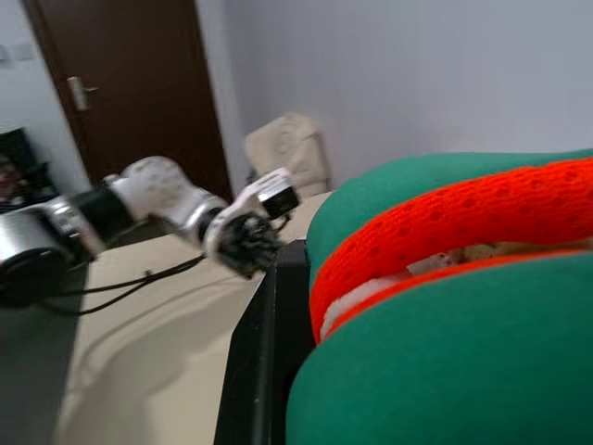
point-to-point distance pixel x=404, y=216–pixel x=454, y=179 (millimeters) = 12
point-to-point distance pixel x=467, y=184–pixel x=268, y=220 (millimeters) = 313
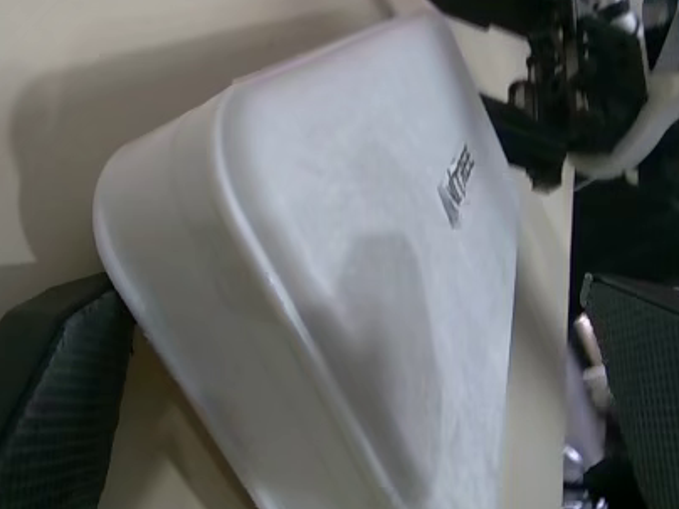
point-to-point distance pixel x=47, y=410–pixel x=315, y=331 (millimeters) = 31
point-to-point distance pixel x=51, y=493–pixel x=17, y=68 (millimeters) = 71
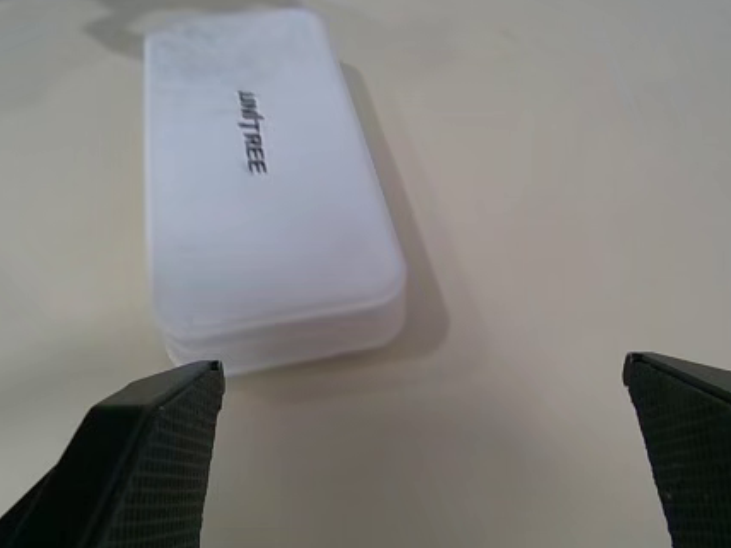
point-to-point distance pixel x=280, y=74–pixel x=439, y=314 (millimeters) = 110
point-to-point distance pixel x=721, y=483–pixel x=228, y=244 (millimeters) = 156
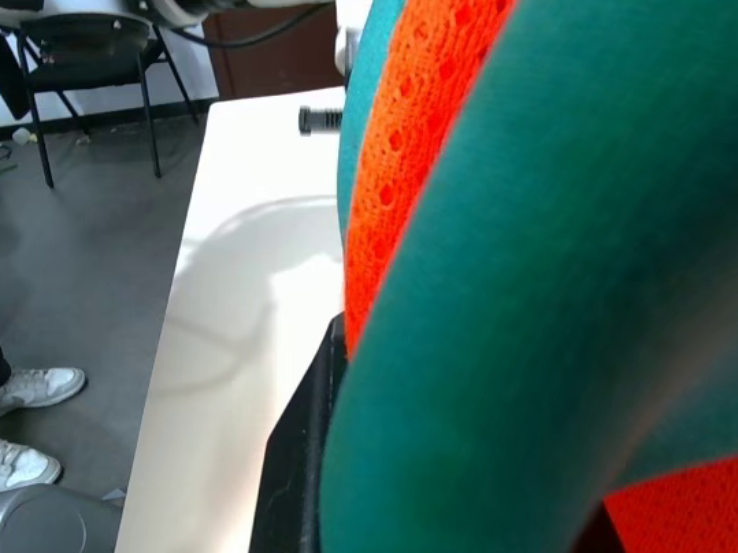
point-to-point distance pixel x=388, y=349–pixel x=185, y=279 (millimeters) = 370
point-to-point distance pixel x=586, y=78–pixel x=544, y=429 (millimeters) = 38
